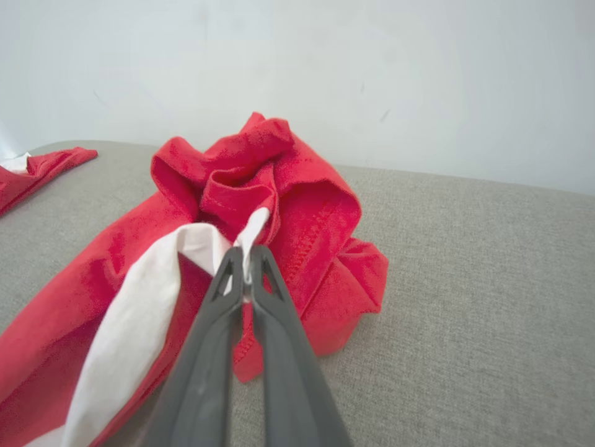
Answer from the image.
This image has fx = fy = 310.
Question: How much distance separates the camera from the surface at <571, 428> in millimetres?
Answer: 127mm

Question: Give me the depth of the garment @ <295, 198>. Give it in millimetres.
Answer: 143mm

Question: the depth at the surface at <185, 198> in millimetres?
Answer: 145mm

